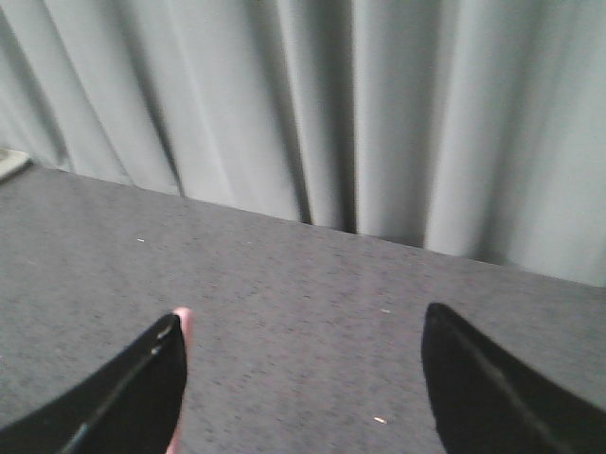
Operator: What depth would a depth sensor at the camera report for point 29,222? [m]
Robot: 0.673 meters
Operator: How far away from the viewer does point 156,26 sit? [m]
Robot: 0.523 meters
Operator: What depth would a depth sensor at the camera report for point 27,349? [m]
Robot: 0.483 meters
Operator: How far is point 455,361 from where the picture was taken? [m]
Robot: 0.093 meters
Operator: 0.3 meters — is point 452,71 closer than that to the camera?
Robot: no
Operator: Judging from the image, how far is point 602,276 from point 588,191? [m]
Robot: 0.097 meters
Operator: How far into the scene is point 588,191, counting from the camera? [m]
Robot: 0.416 meters
